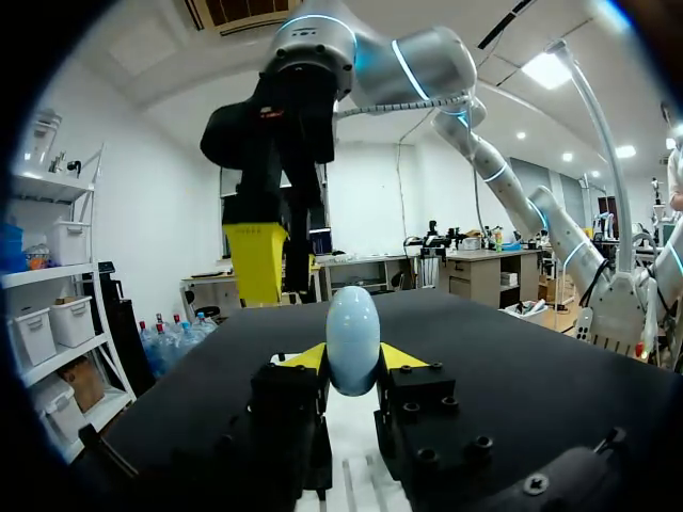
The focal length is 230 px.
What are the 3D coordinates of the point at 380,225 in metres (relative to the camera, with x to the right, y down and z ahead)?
(0.377, -0.467, 2.971)

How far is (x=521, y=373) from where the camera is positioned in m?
0.20

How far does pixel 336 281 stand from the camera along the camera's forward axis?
9.202 feet

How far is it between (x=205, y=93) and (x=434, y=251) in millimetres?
2811

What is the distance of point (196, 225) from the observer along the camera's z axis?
252.8 cm

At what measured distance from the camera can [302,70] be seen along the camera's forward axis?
5.18 inches

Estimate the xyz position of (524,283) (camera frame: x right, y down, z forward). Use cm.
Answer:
(166.8, 22.0, 170.3)

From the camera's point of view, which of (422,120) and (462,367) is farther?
(422,120)

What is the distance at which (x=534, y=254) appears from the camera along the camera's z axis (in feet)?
5.57

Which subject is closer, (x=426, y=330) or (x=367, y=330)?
(x=367, y=330)

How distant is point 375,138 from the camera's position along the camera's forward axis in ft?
9.42

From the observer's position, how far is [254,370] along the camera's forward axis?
0.963 ft

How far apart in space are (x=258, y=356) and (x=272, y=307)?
1.197ft

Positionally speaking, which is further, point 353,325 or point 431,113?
point 431,113

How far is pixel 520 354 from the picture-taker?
24.2cm

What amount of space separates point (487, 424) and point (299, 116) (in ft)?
0.99

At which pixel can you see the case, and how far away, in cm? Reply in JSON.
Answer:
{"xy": [352, 341], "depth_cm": 9.7}

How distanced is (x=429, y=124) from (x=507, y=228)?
79.84 inches
